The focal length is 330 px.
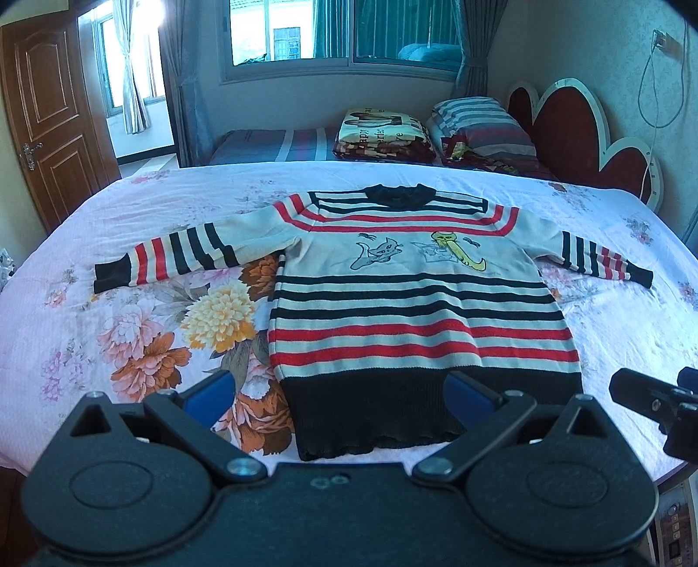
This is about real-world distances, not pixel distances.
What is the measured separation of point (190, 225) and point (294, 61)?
1795 mm

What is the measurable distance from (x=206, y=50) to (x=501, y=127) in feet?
6.132

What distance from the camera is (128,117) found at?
2.836 meters

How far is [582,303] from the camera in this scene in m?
0.448

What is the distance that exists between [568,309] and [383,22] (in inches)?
91.33

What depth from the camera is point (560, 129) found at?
1366 millimetres

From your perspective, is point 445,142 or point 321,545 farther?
point 445,142

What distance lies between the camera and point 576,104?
1.167m

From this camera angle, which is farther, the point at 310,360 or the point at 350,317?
the point at 350,317

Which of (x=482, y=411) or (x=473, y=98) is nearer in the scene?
(x=482, y=411)

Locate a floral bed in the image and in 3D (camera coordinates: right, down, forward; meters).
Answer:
(87, 244), at (-0.547, -0.113, 0.548)

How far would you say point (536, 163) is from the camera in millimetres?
1439

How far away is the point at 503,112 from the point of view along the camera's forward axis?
1.506 meters

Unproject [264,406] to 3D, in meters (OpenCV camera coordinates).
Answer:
(-0.083, 0.119, 0.337)

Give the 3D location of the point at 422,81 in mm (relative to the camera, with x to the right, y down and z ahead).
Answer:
(545, -1431, 1787)

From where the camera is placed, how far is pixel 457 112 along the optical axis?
1.598 m

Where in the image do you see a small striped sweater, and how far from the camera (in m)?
(419, 305), 0.442 m

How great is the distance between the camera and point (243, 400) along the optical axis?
33.9cm

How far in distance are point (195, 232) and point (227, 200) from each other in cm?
14.3
